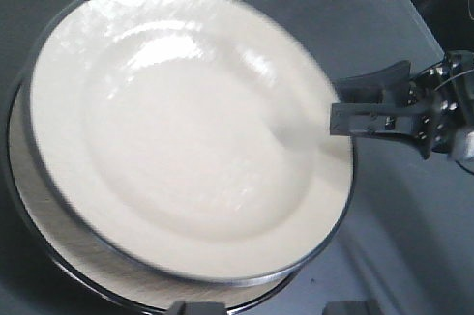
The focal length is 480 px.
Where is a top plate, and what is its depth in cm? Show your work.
Pixel: (176, 134)
Edge pixels: (34, 140), (349, 140)
Apparent span = 349 - 34 = 315 px
True span ~ 21.9 cm
Distance = focal length * true span / apparent span = 480 * 21.9 / 315 = 33.4 cm
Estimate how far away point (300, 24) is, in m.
0.552
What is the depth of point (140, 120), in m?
0.329
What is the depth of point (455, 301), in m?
0.488
